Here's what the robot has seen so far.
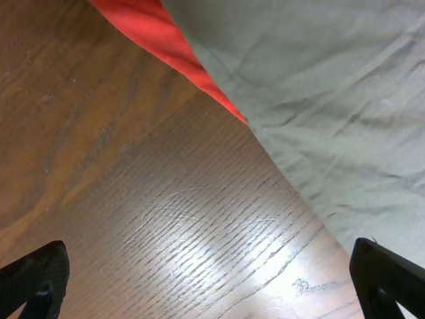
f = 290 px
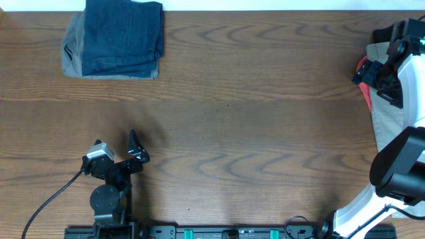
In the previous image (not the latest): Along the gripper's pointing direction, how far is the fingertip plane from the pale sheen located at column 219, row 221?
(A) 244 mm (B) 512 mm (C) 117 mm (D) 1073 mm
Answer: (C) 117 mm
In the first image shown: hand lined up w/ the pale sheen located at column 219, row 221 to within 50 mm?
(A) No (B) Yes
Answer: (A) No
